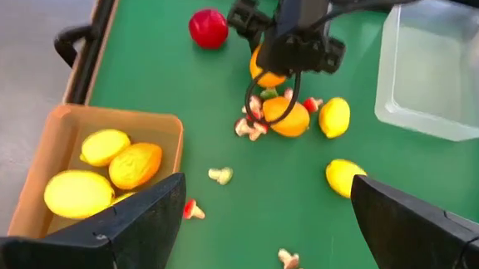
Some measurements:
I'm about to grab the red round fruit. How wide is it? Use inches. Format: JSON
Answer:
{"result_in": 2.7}
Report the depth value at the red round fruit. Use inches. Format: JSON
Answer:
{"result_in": 18.0}
